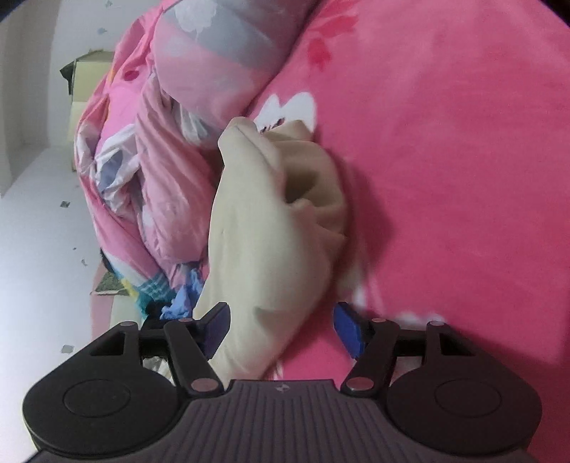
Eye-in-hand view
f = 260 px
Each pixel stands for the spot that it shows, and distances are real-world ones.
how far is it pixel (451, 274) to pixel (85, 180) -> 90.0 centimeters
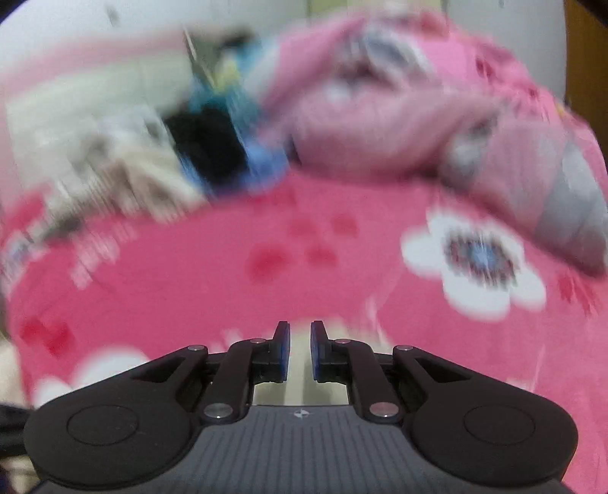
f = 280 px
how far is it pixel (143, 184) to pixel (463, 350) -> 58.6 centimeters
